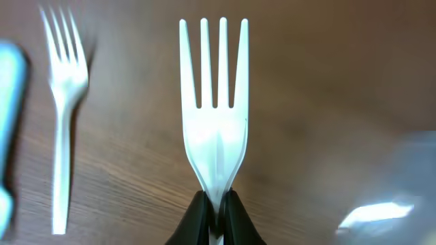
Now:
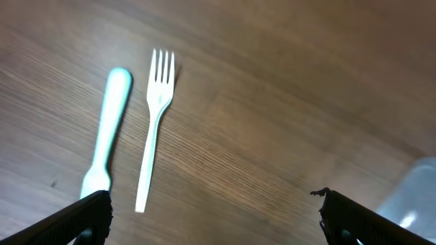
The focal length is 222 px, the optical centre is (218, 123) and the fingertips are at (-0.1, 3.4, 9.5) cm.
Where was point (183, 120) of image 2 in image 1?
[108, 111]
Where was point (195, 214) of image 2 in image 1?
[137, 230]
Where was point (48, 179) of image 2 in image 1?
out of view
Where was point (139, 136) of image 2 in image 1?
[49, 136]
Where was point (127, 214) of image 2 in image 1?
[43, 239]
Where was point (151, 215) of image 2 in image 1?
[77, 237]
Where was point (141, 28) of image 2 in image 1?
out of view
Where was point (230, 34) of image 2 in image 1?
out of view
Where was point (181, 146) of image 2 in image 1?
[109, 144]
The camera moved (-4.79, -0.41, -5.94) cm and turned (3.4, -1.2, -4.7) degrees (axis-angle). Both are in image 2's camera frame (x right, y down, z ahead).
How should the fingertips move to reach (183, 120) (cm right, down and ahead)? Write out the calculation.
In image 1: (108, 111)
Lens distortion: small
Without the rotation = (108, 111) rotated by (-3.4, 1.2, 4.7) degrees = (115, 116)
Disparity in x = 115 - 183 = -68 px
Pixels from centre = 115 - 218 = -103 px
Depth = (focal length × move right - pixels from centre × move ahead) / disparity = (222 × (-4.79) - (-103) × (-5.94)) / (-68) = (-1063.38 - 611.82) / (-68) = -1675.2 / (-68) = 24.6 cm
Right of the camera = (x - centre x) × depth / focal length = (183 - 218) × 24.6 / 222 = -3.9 cm
Down from the camera = (y - centre y) × depth / focal length = (120 - 123) × 24.6 / 222 = -0.3 cm
From the fingertips = (right, down, depth) - fingertips = (-3.9, -0.3, 24.6) - (-0.1, 3.4, 9.5) = (-3.8, -3.7, 15.1) cm
Is that point where the fingertips would close? no
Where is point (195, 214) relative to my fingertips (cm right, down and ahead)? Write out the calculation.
In image 1: (137, 230)
Lens distortion: small
Without the rotation = (137, 230) rotated by (-3.4, 1.2, 4.7) degrees = (131, 239)
Disparity in x = 131 - 195 = -64 px
Pixels from centre = 131 - 218 = -87 px
Depth = (focal length × move right - pixels from centre × move ahead) / disparity = (222 × (-4.79) - (-87) × (-5.94)) / (-64) = (-1063.38 - 516.78) / (-64) = -1580.16 / (-64) = 24.7 cm
Right of the camera ≈ -2.6 cm
Down from the camera ≈ 10.3 cm
From the fingertips = (right, down, depth) - fingertips = (-2.6, 10.3, 24.7) - (-0.1, 3.4, 9.5) = (-2.5, 6.9, 15.2) cm
Is that point where the fingertips would close? no
